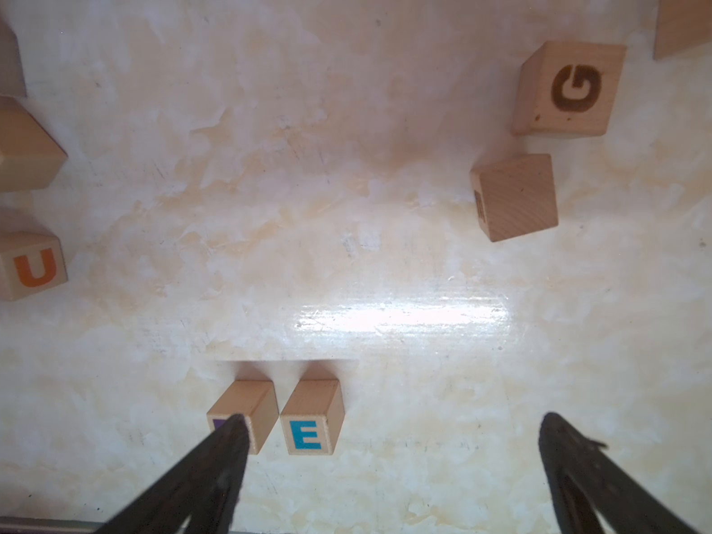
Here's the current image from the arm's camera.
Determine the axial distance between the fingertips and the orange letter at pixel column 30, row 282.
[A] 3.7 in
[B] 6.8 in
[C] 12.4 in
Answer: A
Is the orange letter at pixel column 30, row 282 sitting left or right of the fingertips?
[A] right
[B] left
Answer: B
